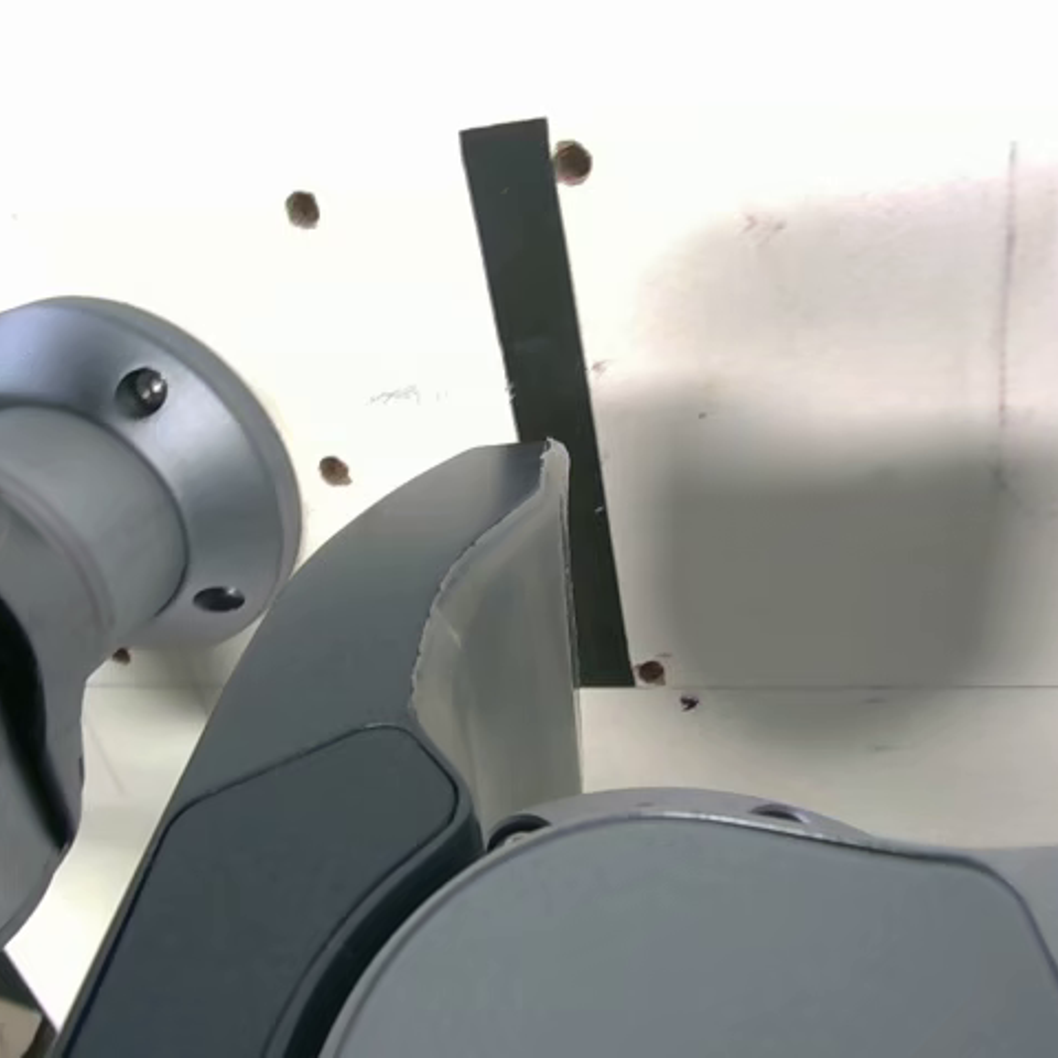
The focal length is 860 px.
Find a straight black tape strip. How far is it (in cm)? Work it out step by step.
Location: (541, 375)
Endpoints: (501, 125), (595, 684)
Size in the image = sqrt((595 - 501)**2 + (684 - 125)**2) = 567 px
Real size ~ 14.8 cm
Depth = focal length * real size / size in the image = 860 * 14.8 / 567 = 22.4 cm
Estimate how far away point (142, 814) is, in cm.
32.0
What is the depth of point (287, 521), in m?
0.234
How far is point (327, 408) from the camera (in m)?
0.224
